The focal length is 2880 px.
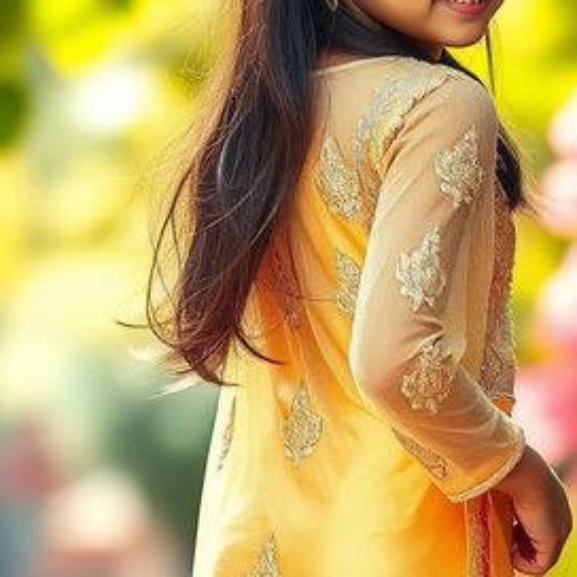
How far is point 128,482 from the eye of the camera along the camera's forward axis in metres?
28.0

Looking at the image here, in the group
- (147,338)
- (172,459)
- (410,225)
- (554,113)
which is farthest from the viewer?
(172,459)

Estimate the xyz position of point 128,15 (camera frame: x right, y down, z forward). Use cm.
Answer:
(-35, -60, 635)

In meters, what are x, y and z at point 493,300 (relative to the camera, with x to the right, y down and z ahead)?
(0.24, 0.01, 3.34)

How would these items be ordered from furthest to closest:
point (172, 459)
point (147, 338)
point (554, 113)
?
point (172, 459)
point (554, 113)
point (147, 338)

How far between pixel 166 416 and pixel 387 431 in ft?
76.8

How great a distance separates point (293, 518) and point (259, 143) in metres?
0.43

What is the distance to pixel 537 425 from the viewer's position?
340 inches

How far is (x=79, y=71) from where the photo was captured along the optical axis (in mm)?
6581

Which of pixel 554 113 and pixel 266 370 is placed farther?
pixel 554 113

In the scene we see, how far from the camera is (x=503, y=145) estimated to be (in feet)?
11.5

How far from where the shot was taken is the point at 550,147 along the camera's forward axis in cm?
920

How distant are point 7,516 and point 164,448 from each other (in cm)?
3923

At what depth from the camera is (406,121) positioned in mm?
3136

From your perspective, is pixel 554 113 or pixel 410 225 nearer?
pixel 410 225

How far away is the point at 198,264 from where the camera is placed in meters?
3.33

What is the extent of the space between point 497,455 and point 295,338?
1.01 ft

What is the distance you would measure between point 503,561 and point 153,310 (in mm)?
537

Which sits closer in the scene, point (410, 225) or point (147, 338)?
point (410, 225)

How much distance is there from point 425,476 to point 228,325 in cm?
29

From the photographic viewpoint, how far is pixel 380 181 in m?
3.20

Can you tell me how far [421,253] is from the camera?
3075 millimetres

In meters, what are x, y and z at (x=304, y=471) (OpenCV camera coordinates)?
(0.02, 0.21, 3.26)
